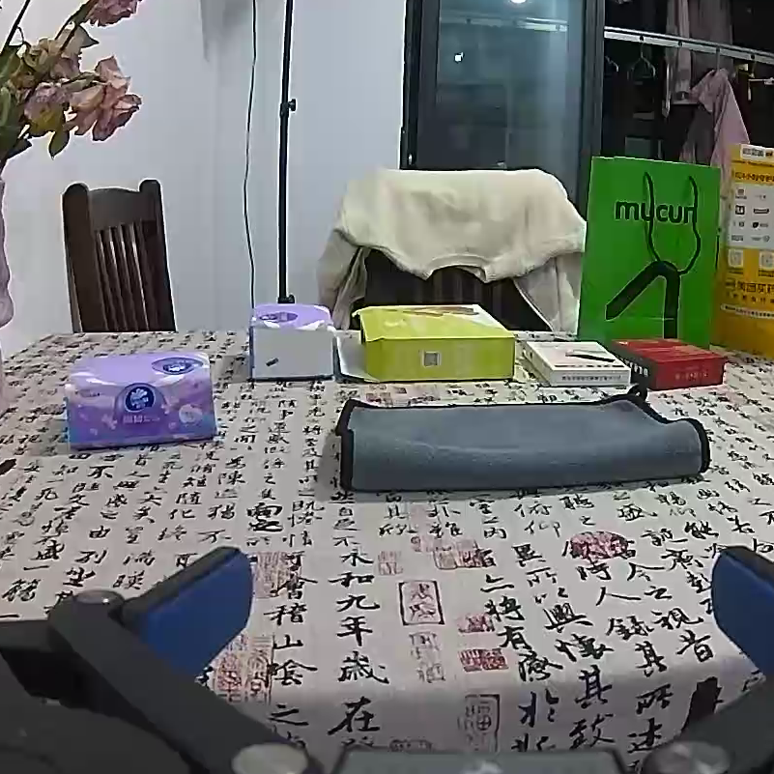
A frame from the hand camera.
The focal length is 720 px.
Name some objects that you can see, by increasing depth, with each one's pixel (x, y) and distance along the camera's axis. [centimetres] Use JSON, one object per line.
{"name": "purple tissue pack", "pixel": [120, 400], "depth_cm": 55.4}
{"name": "folded gray cloth", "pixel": [617, 440], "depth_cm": 56.4}
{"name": "dried pink rose", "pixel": [46, 99], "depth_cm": 56.9}
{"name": "dried pink rose", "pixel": [100, 106], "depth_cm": 57.0}
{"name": "dried pink rose", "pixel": [46, 58], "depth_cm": 58.8}
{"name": "yellow green box", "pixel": [452, 342], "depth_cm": 80.5}
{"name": "red box", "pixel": [662, 364], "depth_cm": 80.8}
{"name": "white book", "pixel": [565, 362], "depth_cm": 82.8}
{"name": "green paper bag", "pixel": [649, 259], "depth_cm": 94.7}
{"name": "wooden chair", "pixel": [115, 243], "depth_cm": 120.8}
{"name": "wooden chair", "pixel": [387, 284], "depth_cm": 171.8}

